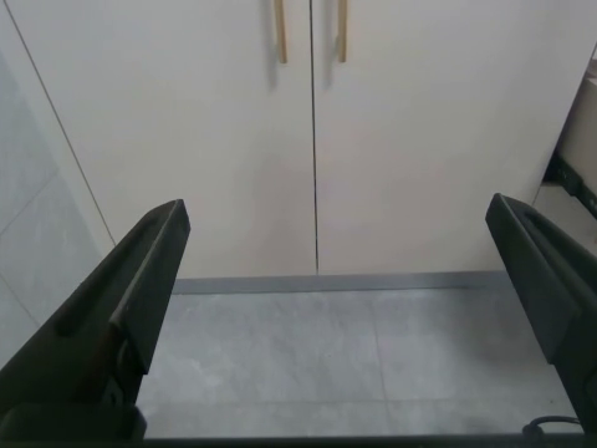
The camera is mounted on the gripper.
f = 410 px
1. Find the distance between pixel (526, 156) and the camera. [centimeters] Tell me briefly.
Along the camera's viewing axis, pixel (526, 156) is 66.8 cm out.
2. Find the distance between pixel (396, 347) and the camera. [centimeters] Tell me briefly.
Along the camera's viewing axis, pixel (396, 347) is 84.3 cm out.
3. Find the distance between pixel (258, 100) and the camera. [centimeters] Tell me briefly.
Along the camera's viewing axis, pixel (258, 100) is 60.2 cm out.
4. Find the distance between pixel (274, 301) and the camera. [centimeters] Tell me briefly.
Along the camera's viewing axis, pixel (274, 301) is 94.5 cm out.
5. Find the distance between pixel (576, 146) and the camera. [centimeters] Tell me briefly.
Along the camera's viewing axis, pixel (576, 146) is 62.7 cm out.
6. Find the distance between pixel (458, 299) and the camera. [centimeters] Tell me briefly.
Along the camera's viewing axis, pixel (458, 299) is 93.0 cm out.
